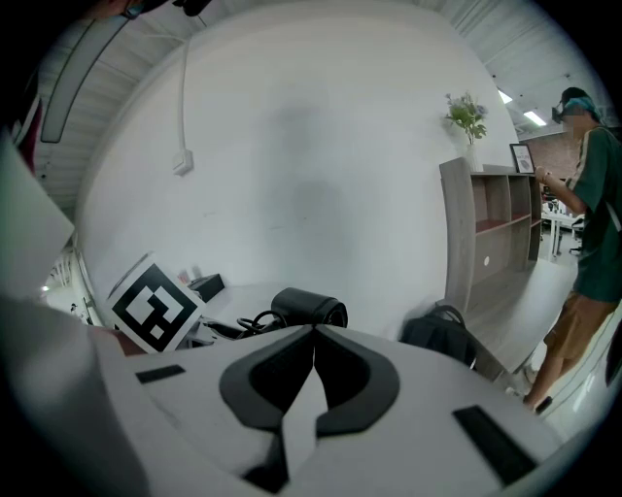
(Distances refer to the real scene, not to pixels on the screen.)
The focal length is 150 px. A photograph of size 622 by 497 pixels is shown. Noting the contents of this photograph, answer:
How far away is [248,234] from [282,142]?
355mm

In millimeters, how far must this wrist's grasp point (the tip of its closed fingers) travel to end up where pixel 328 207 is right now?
432

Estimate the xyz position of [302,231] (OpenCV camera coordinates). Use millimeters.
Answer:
(-34, -65, 510)

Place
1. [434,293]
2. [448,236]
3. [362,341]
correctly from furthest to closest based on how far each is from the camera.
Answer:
[434,293] > [448,236] > [362,341]

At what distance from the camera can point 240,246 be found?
536 millimetres

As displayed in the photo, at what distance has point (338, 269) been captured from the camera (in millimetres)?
535

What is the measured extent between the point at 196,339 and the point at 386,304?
0.640 m

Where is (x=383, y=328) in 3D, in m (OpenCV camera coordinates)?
(0.327, 0.363, 0.592)

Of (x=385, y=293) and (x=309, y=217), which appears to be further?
(x=385, y=293)

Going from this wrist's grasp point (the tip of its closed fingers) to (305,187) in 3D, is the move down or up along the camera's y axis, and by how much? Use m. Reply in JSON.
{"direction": "up", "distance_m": 0.264}

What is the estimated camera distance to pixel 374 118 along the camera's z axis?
0.397 m

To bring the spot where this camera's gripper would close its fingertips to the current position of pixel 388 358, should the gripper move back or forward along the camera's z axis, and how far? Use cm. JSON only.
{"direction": "back", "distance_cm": 5.0}

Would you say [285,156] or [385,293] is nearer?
[285,156]

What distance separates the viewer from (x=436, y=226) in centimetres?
47.4

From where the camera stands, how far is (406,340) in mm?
533

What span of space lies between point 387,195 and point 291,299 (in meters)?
0.466

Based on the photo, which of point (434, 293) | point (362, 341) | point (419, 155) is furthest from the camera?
point (434, 293)

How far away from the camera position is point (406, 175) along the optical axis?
1.442 feet

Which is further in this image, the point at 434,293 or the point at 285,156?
the point at 434,293

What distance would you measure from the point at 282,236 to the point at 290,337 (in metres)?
0.455

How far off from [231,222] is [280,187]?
23.0 cm

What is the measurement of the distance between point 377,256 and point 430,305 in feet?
1.280

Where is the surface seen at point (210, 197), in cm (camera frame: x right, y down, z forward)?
(-40.6, -20.9, 49.8)

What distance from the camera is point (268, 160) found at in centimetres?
45.6

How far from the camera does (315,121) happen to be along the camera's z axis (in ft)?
1.359

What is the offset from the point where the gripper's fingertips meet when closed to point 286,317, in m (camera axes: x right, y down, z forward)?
(-0.032, 0.048, 0.099)

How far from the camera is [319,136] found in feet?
1.404
